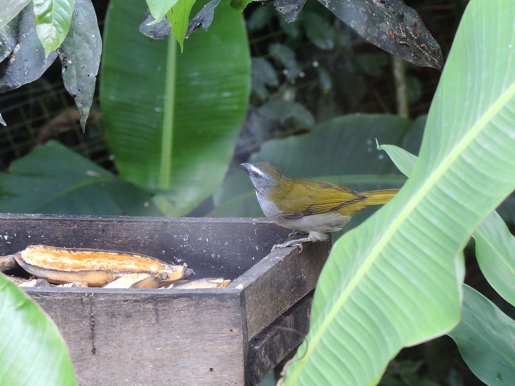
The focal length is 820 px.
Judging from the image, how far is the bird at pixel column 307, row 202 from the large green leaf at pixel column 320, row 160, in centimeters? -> 26.3 centimeters
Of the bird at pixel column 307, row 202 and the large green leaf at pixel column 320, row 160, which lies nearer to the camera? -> the bird
